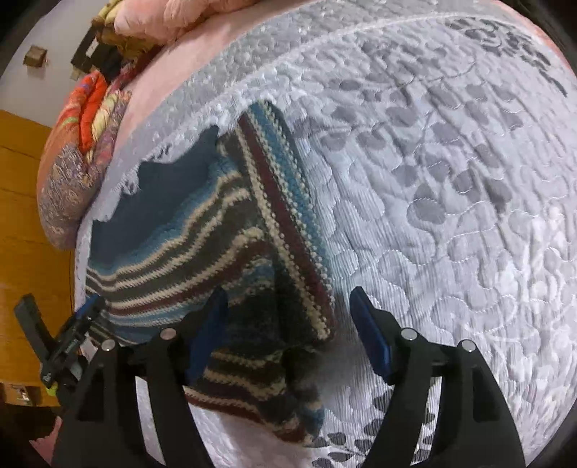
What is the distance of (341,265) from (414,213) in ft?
0.189

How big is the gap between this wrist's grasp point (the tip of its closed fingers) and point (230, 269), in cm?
4.5

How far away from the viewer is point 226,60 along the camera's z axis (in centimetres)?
25.8

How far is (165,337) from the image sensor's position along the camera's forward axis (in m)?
0.069

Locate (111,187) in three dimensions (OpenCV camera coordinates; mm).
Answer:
(-425, -118, 392)

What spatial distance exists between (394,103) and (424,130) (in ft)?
0.112

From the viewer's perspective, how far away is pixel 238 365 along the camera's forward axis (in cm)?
12.0

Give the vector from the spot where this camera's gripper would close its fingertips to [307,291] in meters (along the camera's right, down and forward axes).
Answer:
(0.009, -0.007, -0.012)

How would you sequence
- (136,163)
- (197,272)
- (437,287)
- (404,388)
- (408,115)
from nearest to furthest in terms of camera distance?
(404,388)
(437,287)
(408,115)
(197,272)
(136,163)

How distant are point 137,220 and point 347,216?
0.273m

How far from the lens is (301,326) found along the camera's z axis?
115 millimetres

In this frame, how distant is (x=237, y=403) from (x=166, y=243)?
0.157m

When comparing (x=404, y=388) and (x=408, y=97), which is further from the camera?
(x=408, y=97)

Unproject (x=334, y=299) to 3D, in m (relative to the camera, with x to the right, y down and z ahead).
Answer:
(0.029, 0.041, 0.137)

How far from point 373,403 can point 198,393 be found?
13.2cm

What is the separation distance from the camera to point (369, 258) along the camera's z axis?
0.131 meters

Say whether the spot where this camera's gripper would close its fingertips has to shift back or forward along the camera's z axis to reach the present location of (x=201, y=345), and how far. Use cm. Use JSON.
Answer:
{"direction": "back", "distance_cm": 5.4}

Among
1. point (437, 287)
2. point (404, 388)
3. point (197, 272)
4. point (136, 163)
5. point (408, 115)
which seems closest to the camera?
point (404, 388)

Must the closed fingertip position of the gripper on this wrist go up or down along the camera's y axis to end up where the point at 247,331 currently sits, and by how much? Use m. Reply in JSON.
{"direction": "down", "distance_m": 0.022}

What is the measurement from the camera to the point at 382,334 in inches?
2.94

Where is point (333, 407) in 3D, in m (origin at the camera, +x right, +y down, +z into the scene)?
(0.031, 0.122, 0.121)

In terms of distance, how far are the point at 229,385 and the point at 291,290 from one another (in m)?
0.082

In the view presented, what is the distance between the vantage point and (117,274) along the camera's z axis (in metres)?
0.226

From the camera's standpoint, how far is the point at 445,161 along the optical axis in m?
0.114

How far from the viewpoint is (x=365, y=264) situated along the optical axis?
0.432ft

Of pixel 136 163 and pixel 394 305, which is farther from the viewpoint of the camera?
pixel 136 163
